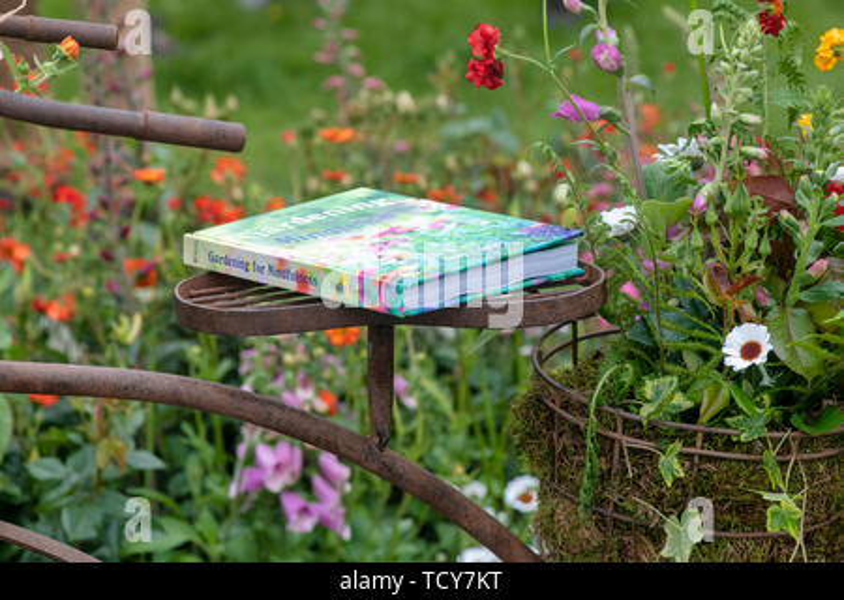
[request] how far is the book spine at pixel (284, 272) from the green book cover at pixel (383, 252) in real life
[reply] About 6.5 centimeters.
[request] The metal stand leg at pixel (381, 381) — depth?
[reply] About 116.5 centimeters.
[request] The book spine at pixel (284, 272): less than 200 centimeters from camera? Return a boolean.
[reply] True
